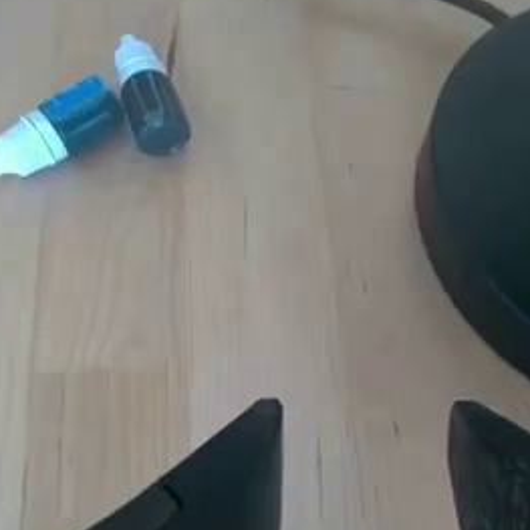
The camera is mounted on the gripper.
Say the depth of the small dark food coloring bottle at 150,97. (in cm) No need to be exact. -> About 22 cm.
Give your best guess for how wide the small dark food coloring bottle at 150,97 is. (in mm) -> Close to 17 mm.
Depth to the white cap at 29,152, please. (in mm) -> It's about 211 mm away.
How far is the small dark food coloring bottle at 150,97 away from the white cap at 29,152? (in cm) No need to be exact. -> 4 cm
